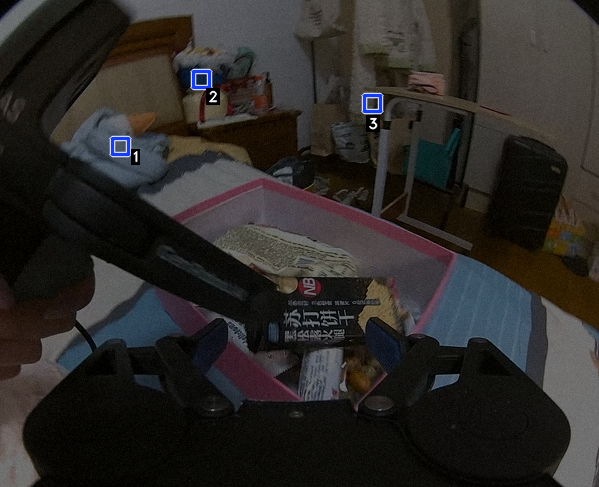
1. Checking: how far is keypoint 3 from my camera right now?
1.114 metres
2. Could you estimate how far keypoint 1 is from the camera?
0.617 metres
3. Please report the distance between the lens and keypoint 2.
0.909 metres
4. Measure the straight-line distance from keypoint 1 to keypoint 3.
1.062 metres
